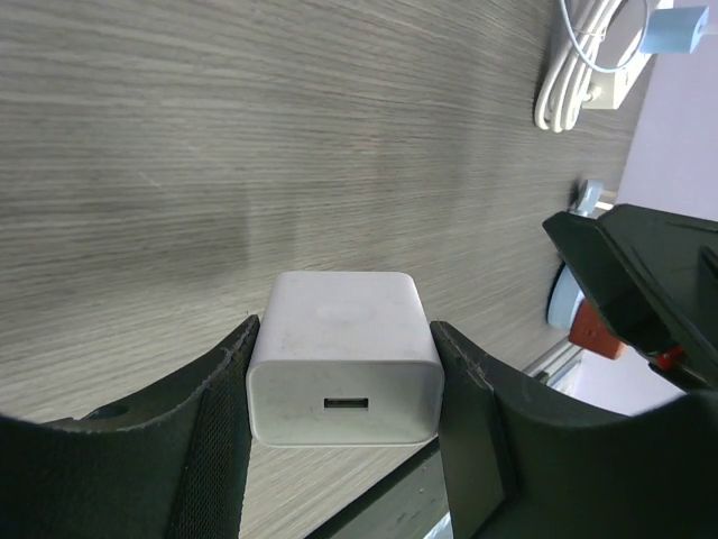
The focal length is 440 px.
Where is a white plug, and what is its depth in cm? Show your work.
Location: (342, 357)
Opposite edges: (251, 358), (439, 358)
Span in pixels = 439 - 251 = 188 px
Actual span ≈ 4.7 cm
Depth = focal length * actual span / span in pixels = 440 * 4.7 / 188 = 11.0 cm
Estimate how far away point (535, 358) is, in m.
0.574
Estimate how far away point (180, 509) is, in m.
0.071
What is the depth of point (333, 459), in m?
0.290
